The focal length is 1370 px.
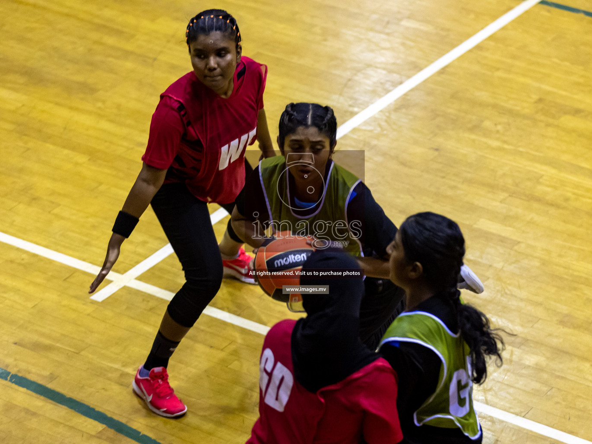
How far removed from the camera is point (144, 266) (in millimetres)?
8389

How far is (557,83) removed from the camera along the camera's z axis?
1185 cm

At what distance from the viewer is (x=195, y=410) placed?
666 centimetres

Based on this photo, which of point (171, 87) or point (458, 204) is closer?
point (171, 87)

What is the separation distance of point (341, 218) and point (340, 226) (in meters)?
0.07

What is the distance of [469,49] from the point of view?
12662mm

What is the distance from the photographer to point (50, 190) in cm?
935

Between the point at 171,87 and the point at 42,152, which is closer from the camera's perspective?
the point at 171,87

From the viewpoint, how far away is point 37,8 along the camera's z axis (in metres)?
13.7

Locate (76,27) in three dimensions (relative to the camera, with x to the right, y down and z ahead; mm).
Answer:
(-2099, -1865, 13076)

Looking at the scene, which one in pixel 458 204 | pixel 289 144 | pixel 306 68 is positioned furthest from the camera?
pixel 306 68

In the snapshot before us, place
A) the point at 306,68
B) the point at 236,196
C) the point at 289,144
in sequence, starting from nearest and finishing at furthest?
1. the point at 289,144
2. the point at 236,196
3. the point at 306,68

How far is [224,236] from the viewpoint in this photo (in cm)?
839

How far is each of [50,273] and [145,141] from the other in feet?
8.18

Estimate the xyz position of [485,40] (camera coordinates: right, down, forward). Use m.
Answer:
(1.80, -1.73, 12.98)

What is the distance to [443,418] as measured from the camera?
4.35 metres

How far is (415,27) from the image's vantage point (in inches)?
525

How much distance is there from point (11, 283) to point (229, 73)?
2552mm

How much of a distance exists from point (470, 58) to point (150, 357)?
21.5ft

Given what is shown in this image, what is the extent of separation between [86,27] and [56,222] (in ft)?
15.1

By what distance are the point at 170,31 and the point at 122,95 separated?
1.87 metres

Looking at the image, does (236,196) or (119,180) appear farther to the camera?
(119,180)

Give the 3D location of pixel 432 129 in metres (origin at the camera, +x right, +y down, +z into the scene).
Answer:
(1.08, -0.73, 10.74)
